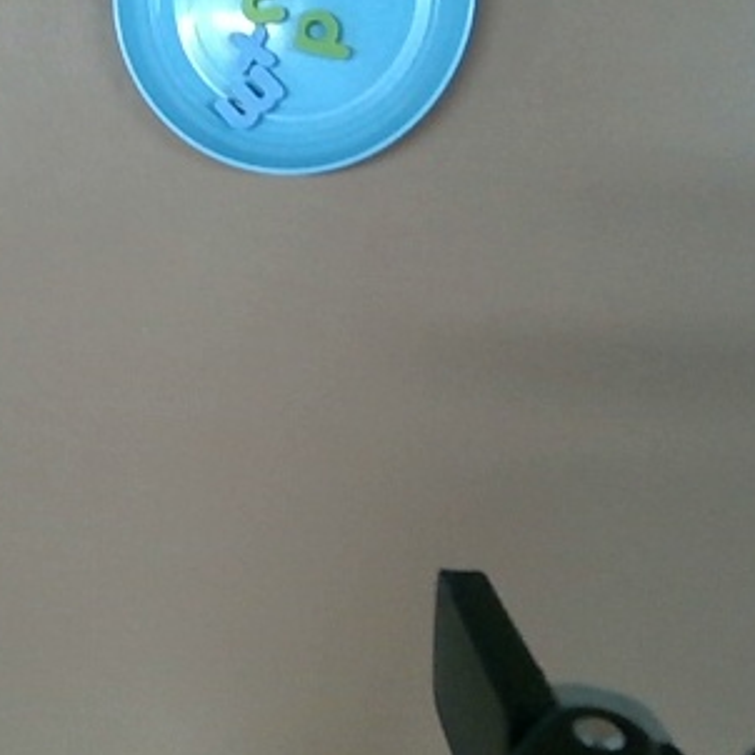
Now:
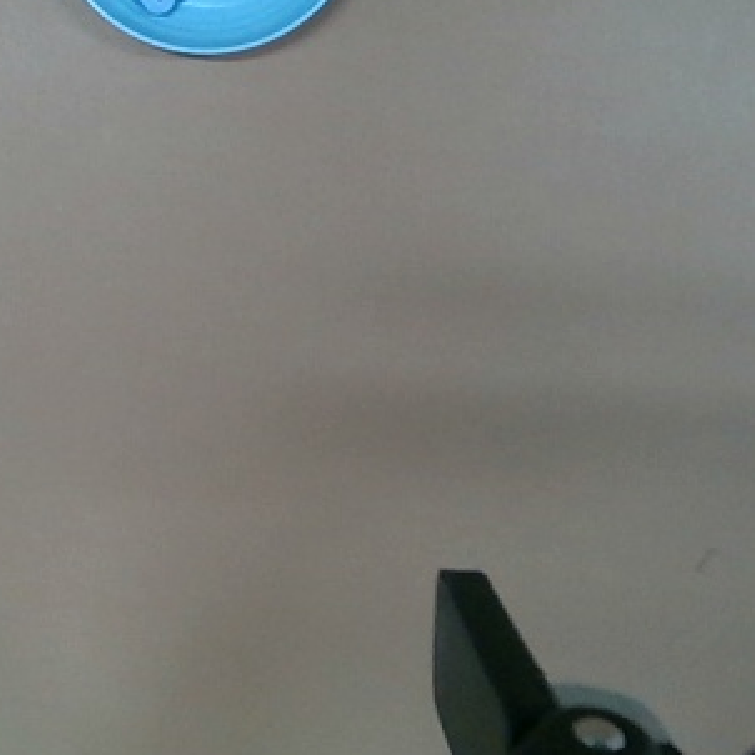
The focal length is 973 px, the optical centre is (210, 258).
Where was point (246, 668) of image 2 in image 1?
out of view
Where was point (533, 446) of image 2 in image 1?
[669, 597]
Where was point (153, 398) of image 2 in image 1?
[242, 529]
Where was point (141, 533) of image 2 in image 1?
[231, 666]
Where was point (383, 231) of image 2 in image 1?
[493, 358]
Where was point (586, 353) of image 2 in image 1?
[733, 498]
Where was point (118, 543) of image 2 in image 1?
[208, 675]
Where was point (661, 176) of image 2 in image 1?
out of view
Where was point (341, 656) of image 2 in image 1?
out of view
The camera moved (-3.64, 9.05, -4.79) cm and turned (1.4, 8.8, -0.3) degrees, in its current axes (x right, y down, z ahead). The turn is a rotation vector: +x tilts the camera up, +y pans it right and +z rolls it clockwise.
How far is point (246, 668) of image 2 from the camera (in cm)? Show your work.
Same point in image 1: out of view, so can't triangulate
Depth by eye ≈ 67.2 cm
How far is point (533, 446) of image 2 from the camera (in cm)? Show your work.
Same point in image 1: (669, 597)
Lens distortion: small
With the camera's turn undone = (669, 597) rotated by (-1.4, -8.8, 0.3) degrees = (499, 606)
Disparity in y = 606 - 446 = 160 px
Pixels from centre = 606 - 258 = 348 px
Depth = (focal length × move down - pixels from centre × move ahead) / disparity = (973 × 9.05 - 348 × (-4.79)) / 160 = (8805.65 - (-1666.92)) / 160 = 10472.57 / 160 = 65.5 cm
